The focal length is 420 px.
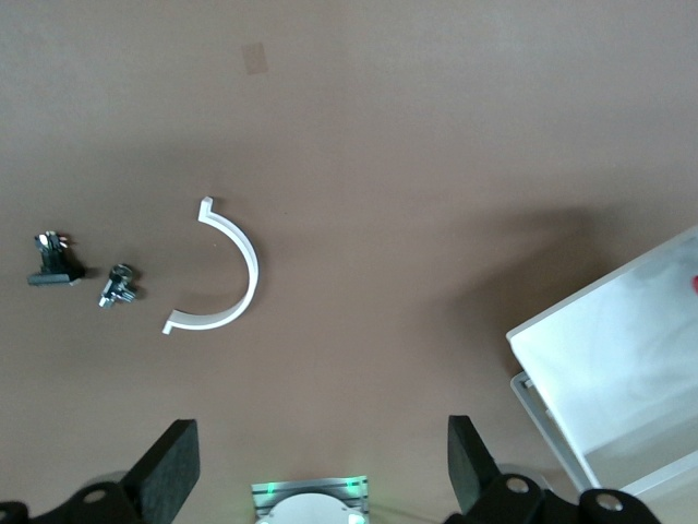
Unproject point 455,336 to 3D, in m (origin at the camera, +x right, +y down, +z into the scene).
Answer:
(0.148, 0.101, 0.608)

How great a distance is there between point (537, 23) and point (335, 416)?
1.902 feet

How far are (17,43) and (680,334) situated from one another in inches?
30.44

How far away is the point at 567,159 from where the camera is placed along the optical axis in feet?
1.70

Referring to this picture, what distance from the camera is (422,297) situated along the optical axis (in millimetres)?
580

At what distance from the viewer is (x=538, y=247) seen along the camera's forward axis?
0.56m

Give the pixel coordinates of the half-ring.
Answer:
(253, 272)

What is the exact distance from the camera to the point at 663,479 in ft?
1.42

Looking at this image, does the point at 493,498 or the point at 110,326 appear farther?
the point at 110,326

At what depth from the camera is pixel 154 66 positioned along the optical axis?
0.45 metres

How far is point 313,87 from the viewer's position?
1.541 ft

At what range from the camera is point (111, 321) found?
22.24 inches

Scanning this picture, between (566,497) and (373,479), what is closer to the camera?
(373,479)

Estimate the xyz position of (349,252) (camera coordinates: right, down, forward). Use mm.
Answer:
(-4, -18, 548)

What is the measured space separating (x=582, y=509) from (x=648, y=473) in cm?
47.5

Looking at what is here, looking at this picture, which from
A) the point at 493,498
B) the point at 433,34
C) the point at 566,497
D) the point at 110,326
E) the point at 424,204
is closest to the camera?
the point at 493,498

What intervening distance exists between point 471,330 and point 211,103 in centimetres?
44.9

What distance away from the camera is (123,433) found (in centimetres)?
63.8
